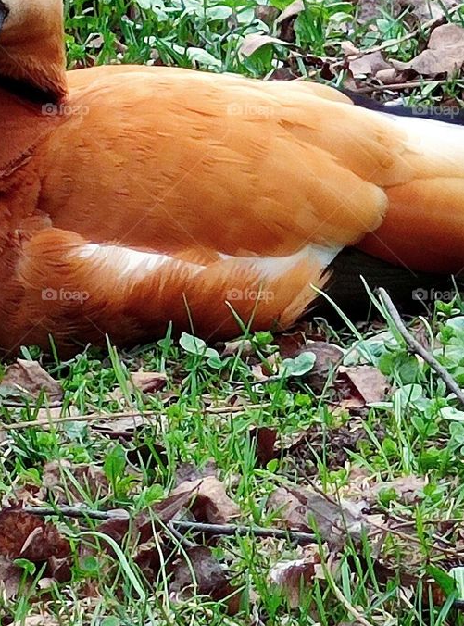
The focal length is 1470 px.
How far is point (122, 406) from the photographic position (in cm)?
370

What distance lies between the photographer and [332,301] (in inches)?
157

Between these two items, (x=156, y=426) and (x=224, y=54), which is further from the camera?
(x=224, y=54)

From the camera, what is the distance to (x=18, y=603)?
3063mm

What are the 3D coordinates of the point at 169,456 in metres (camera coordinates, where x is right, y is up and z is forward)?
(-0.15, -0.34, 3.48)

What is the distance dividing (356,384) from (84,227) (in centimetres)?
82

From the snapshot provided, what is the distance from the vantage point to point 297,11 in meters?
5.33

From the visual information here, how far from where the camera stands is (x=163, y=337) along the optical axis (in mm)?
3959

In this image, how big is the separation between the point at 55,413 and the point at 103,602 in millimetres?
722

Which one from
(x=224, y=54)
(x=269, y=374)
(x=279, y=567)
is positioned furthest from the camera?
(x=224, y=54)

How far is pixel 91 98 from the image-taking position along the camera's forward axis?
4130 mm

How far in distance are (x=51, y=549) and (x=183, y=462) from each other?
0.42 m

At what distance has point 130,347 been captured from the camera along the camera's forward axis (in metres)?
3.99

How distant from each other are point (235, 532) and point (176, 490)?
0.19 m

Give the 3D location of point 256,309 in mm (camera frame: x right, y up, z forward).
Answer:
(65, 9, 3948)

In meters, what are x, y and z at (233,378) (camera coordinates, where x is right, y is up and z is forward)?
(0.00, -0.17, 3.85)

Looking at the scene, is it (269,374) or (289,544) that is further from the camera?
(269,374)

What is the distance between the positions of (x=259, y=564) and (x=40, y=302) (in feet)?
3.43

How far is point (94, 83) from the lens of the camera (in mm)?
4295

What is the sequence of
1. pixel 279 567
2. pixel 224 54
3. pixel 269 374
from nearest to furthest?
1. pixel 279 567
2. pixel 269 374
3. pixel 224 54

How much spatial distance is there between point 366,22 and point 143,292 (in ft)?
6.49

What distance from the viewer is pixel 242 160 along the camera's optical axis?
388cm

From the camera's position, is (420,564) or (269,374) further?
(269,374)
